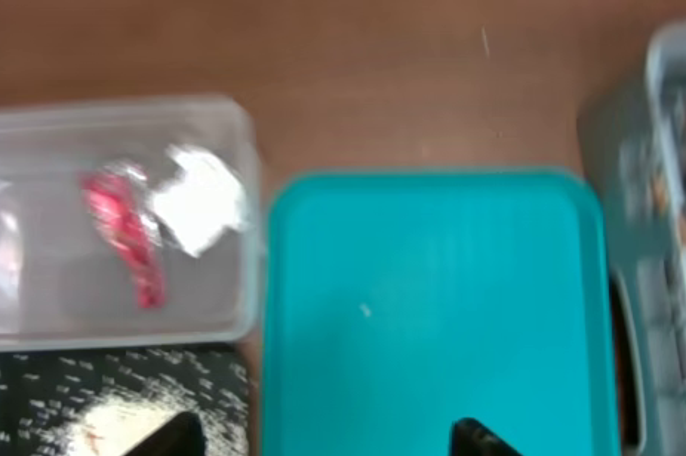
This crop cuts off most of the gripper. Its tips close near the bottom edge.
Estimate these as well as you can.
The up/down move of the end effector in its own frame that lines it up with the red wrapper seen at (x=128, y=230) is 9.1 centimetres down.
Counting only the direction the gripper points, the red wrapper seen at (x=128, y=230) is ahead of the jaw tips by 33.9 centimetres.
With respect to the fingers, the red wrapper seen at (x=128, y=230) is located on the left.
